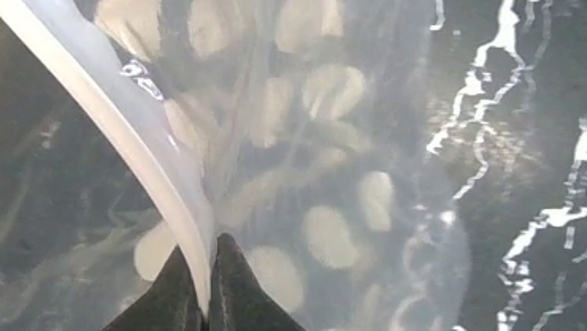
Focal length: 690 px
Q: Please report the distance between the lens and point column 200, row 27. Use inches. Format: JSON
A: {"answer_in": 15.1}
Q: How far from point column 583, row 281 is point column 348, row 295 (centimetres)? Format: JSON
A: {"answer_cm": 12.1}
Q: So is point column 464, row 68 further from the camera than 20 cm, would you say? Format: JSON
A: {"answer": true}
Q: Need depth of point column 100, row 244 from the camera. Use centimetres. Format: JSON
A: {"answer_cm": 38.3}
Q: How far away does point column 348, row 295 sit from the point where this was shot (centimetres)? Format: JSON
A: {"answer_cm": 36.9}
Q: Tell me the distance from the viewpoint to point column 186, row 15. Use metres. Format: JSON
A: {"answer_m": 0.383}
